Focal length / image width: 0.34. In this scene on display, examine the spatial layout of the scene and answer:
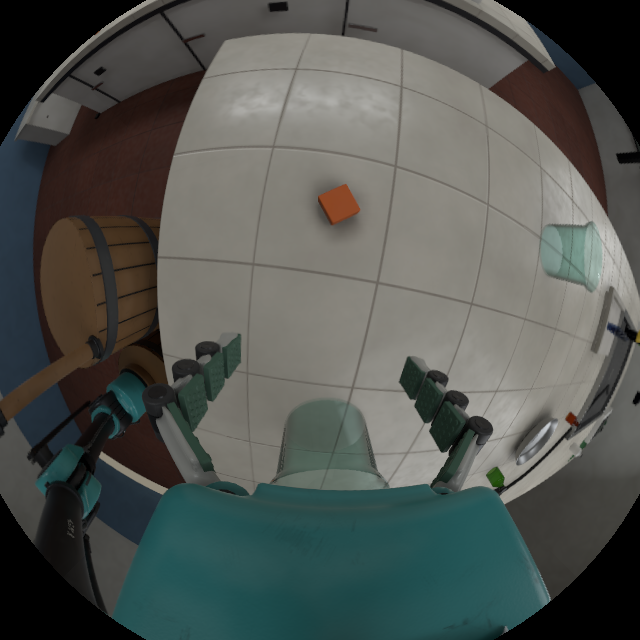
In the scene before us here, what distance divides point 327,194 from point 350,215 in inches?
1.92

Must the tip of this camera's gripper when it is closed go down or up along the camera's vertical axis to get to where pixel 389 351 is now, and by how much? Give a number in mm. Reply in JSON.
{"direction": "down", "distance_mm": 34}

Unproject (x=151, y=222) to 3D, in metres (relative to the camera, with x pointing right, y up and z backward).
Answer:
(-0.481, 0.278, -0.453)

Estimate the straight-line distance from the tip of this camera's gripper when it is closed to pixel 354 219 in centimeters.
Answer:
28.1

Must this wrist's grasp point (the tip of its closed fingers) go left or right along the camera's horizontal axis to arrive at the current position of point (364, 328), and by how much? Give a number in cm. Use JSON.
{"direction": "right", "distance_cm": 7.9}

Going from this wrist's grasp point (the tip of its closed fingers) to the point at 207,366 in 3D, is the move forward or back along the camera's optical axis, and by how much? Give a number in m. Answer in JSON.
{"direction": "back", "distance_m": 0.051}

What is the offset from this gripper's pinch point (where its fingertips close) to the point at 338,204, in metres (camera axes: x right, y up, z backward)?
(0.025, 0.204, -0.155)

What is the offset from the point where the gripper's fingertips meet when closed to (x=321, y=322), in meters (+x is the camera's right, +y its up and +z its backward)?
(0.000, 0.023, -0.247)

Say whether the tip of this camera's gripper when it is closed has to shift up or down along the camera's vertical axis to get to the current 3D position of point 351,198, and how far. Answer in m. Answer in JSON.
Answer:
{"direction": "up", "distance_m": 0.214}

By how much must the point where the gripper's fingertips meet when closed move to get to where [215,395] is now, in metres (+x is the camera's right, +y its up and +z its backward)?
(-0.059, -0.012, 0.044)

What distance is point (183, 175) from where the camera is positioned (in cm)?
30.3

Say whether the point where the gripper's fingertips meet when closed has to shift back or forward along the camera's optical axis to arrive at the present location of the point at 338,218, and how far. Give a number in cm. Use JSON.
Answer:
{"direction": "forward", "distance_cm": 16.2}

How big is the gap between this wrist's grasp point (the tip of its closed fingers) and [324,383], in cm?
30.4

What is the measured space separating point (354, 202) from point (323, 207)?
0.159ft

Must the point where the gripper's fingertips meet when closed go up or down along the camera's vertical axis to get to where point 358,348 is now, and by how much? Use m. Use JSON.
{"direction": "down", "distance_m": 0.027}

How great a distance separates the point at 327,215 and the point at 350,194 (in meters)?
0.050

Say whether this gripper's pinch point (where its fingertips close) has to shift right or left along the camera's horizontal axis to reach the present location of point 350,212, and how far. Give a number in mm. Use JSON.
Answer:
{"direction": "right", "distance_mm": 44}

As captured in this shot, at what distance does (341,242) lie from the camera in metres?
0.352

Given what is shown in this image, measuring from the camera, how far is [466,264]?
0.361 m

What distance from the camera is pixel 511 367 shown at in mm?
439
